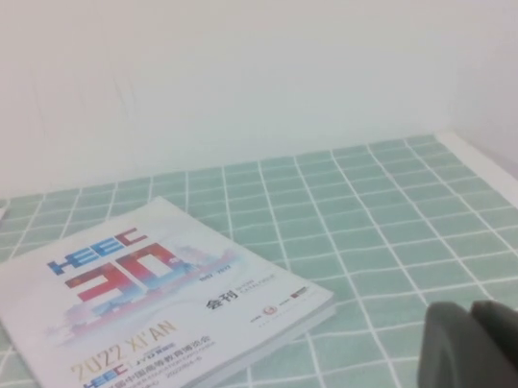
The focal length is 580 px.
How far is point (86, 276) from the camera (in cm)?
53.0
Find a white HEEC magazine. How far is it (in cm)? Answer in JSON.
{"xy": [145, 307], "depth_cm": 47.2}
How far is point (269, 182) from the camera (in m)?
0.691
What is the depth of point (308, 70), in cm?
70.1
